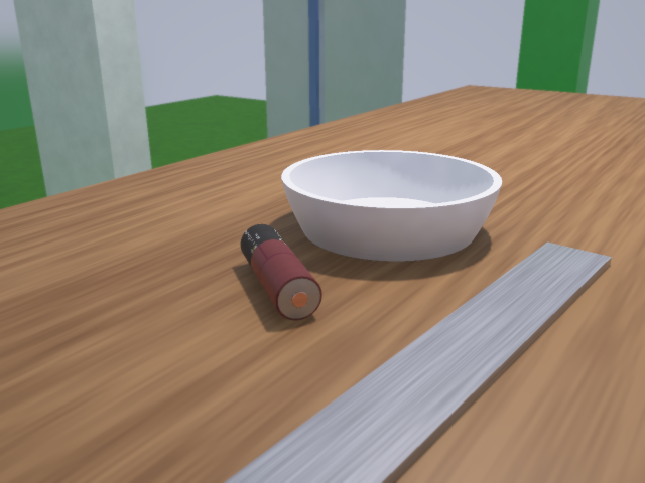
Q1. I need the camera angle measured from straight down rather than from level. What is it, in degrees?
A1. 69°

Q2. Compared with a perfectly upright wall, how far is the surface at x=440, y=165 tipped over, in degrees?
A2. 14°

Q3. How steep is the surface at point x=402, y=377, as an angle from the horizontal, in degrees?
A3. 0°

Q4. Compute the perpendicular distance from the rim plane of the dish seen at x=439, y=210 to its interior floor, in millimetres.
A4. 29mm

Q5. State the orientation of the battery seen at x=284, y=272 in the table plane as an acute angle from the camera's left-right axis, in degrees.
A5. 71°

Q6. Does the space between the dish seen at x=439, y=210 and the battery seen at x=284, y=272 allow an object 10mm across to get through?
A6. yes

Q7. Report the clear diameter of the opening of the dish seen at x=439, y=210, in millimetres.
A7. 118mm

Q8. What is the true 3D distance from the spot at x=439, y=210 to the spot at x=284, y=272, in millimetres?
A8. 91mm

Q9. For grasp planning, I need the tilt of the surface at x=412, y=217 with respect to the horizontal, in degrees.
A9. 77°

